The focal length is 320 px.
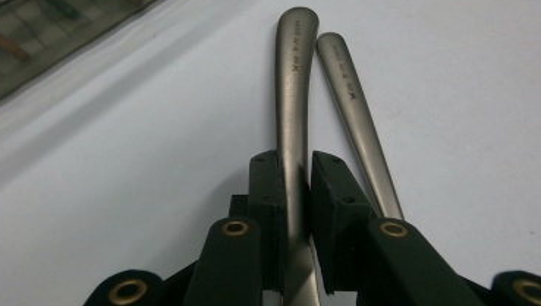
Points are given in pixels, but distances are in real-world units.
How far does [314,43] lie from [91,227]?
10.8cm

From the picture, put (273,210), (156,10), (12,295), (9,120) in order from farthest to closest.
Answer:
1. (156,10)
2. (9,120)
3. (12,295)
4. (273,210)

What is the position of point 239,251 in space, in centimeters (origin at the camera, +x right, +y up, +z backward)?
(-0.6, -1.9, -6.2)

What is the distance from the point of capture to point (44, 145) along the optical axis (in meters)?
0.12

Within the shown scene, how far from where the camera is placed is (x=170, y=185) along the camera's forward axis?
0.12 meters

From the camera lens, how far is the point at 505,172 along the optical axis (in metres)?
0.12

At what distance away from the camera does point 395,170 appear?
11.9 cm

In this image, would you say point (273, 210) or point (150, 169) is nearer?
point (273, 210)

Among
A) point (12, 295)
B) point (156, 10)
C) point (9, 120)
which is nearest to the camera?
point (12, 295)

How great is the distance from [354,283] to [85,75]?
0.13m

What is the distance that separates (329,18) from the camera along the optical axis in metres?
0.15

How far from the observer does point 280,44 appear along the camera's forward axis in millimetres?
125

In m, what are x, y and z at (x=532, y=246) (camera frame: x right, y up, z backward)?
(0.090, -0.032, -0.108)

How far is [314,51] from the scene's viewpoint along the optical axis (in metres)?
0.13

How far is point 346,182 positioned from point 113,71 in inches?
4.37

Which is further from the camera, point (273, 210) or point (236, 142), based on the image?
point (236, 142)

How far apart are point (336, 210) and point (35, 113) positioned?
4.93 inches

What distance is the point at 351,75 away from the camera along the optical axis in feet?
0.44

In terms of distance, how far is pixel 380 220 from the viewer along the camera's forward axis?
73 millimetres

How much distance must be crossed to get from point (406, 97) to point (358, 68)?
24 mm

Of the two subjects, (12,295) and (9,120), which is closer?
(12,295)

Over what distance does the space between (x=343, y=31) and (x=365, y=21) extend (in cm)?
1.3

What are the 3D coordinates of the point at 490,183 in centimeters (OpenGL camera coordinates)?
(8.1, -1.1, -11.8)
